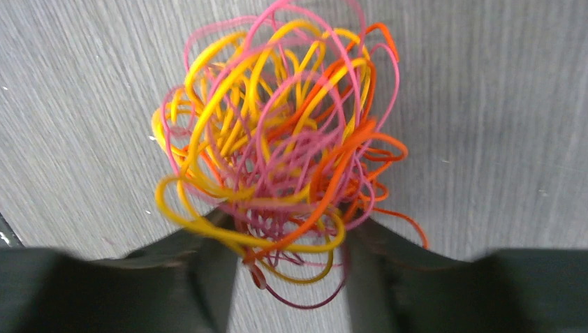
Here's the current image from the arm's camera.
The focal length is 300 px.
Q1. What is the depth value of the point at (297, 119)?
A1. 108 mm

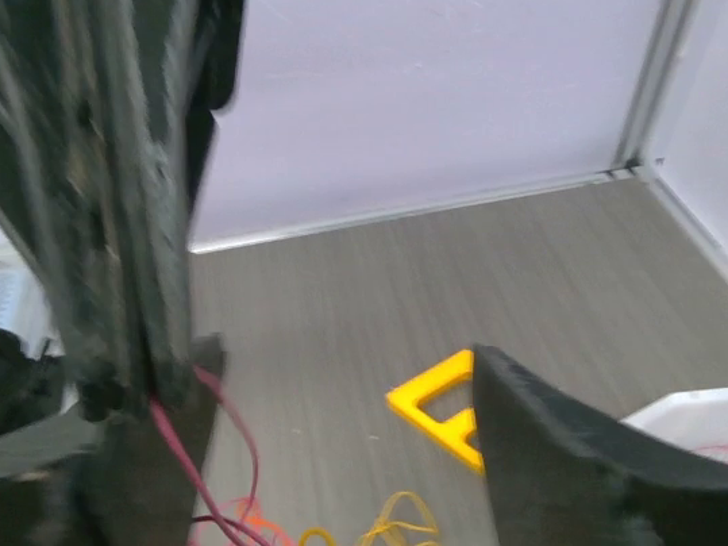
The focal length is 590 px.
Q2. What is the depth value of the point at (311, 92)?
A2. 684 mm

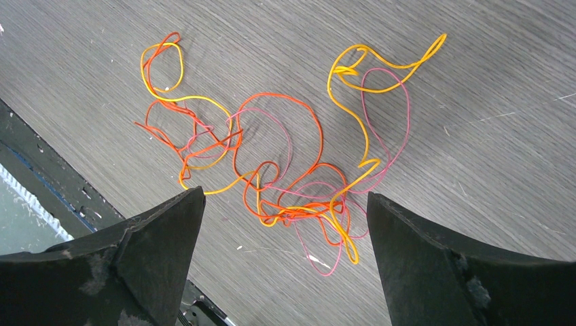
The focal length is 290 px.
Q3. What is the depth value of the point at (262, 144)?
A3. 281 mm

